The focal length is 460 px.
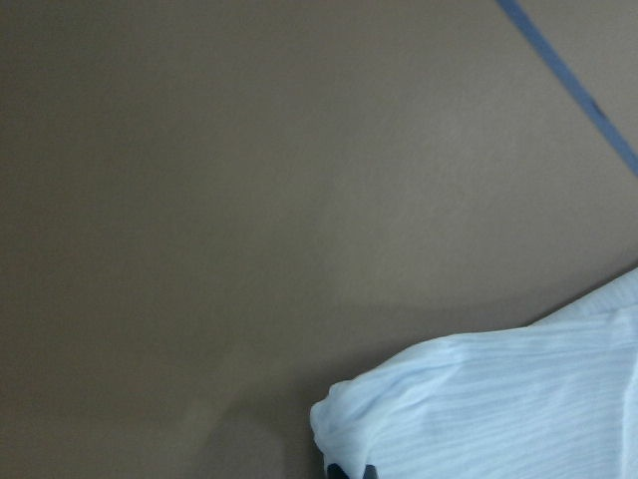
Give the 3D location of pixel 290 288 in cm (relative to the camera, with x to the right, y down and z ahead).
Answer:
(-1.1, 1.8, 17.8)

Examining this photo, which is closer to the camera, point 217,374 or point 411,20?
point 217,374

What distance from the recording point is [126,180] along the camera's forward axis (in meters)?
0.158

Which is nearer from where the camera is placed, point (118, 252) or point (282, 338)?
point (118, 252)

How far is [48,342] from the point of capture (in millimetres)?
147

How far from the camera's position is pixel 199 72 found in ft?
0.552

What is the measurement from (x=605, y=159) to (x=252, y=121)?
18.8 cm

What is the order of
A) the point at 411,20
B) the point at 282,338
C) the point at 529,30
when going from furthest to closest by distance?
the point at 529,30, the point at 411,20, the point at 282,338

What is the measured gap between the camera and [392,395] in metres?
0.177

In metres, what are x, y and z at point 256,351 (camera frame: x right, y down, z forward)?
(-0.023, 0.041, 0.172)

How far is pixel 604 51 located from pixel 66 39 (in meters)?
0.252

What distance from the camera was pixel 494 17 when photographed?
0.219 m

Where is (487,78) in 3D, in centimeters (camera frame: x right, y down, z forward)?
(7.9, -7.7, 21.7)

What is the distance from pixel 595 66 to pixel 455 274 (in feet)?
0.456

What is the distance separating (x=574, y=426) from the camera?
0.733ft

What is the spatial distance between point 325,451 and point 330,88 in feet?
0.456

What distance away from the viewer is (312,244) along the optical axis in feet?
0.598

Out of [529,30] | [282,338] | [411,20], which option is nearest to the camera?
[282,338]

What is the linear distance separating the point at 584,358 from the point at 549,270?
0.046 meters

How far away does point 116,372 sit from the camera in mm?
154

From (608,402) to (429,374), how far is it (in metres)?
0.114

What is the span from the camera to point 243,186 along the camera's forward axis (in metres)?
0.173

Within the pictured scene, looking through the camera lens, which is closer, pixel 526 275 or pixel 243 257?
pixel 243 257
